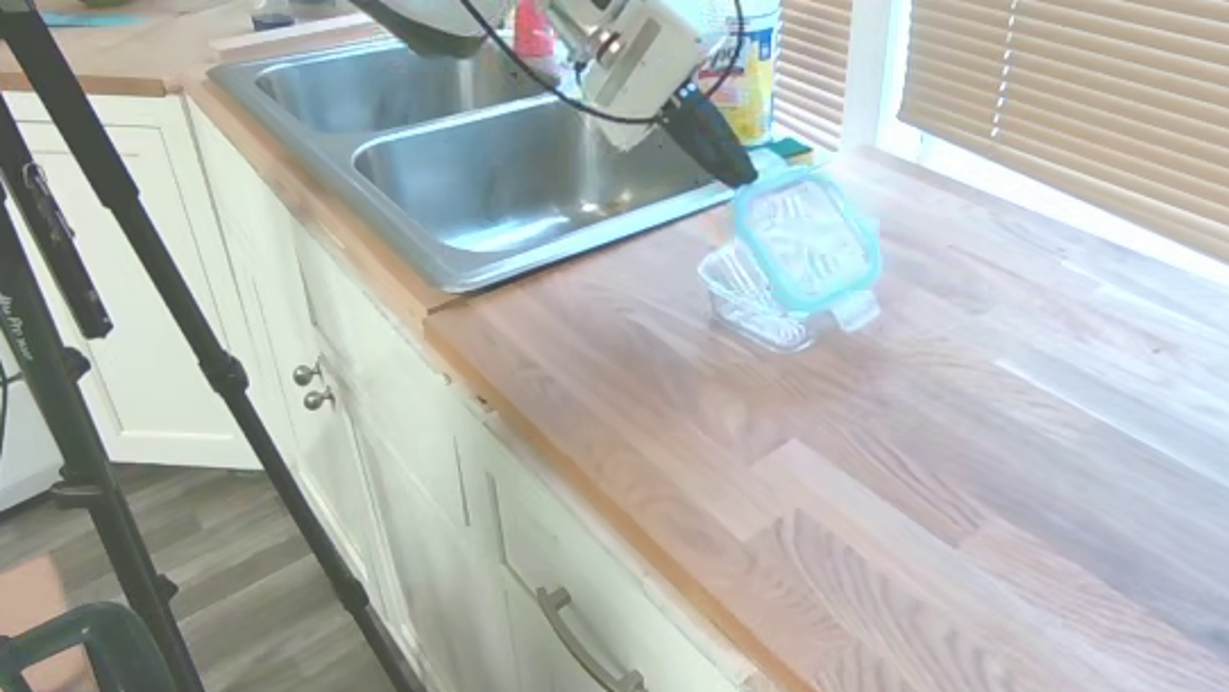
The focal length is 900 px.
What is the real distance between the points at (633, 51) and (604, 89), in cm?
7.1
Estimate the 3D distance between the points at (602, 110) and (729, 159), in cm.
14.4
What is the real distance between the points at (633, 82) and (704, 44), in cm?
10.2
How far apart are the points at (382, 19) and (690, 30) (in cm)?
23.1
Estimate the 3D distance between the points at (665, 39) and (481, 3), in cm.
14.7
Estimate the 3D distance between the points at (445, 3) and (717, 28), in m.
0.212
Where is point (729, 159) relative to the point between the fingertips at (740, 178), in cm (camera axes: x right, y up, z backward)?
-1.1, 1.5, 1.4
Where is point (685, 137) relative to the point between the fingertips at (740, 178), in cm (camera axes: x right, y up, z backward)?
-4.8, 3.6, 0.0
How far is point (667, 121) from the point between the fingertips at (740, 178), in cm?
8.3
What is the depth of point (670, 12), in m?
0.711
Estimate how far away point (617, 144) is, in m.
0.866
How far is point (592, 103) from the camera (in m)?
0.855
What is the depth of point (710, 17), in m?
0.721
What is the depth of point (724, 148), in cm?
78.9
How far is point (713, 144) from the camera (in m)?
0.783
